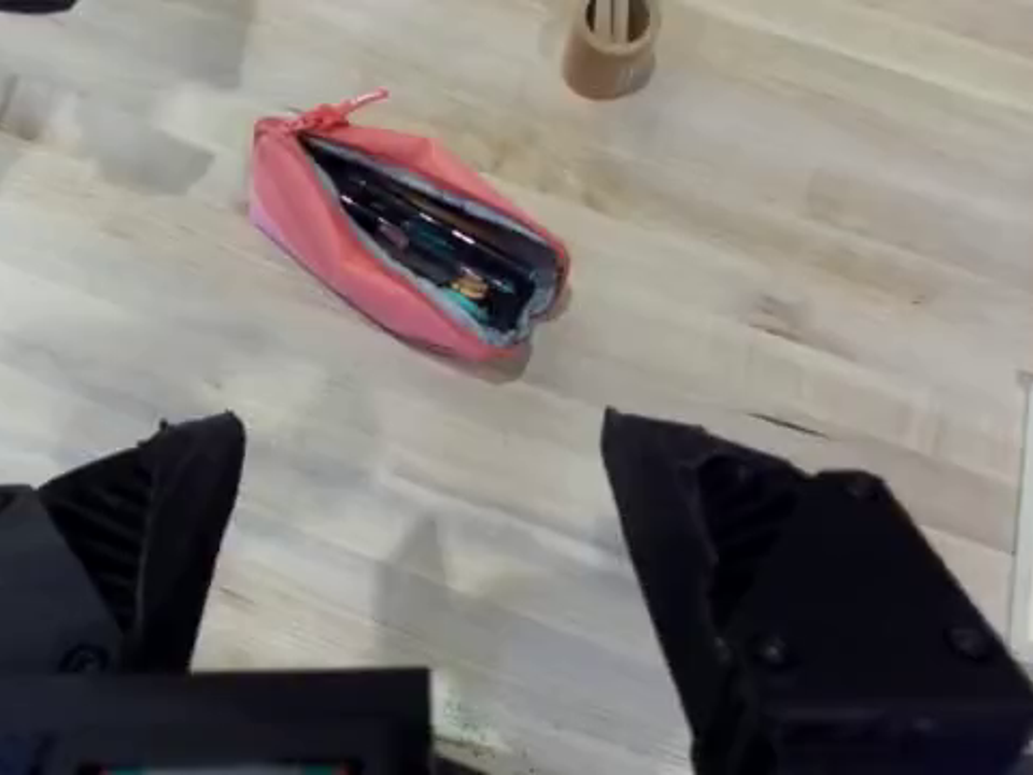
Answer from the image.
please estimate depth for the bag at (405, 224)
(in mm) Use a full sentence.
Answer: In this image, the depth of the bag at (405, 224) is roughly 518 millimeters.
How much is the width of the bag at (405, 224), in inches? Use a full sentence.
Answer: Edge to edge, the bag at (405, 224) spans 4.6 inches.
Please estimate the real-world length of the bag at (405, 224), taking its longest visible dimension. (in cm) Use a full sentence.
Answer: The physical length of the bag at (405, 224) comes to roughly 21.4 centimeters.
